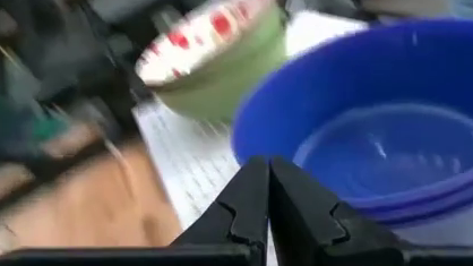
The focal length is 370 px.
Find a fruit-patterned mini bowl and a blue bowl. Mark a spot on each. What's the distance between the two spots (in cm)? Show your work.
Fruit-patterned mini bowl: at (204, 42), depth ≈ 32.3 cm
Blue bowl: at (405, 109), depth ≈ 18.8 cm
Difference across the image ≈ 12.9 cm
Depth difference = 32.3 - 18.8 = 13.5 cm
Total distance = √(difference across the image² + depth difference²) = √(12.9² + 13.5²) = 18.7 cm
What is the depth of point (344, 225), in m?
0.064
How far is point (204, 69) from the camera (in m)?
0.223
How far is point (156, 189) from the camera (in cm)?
50.4
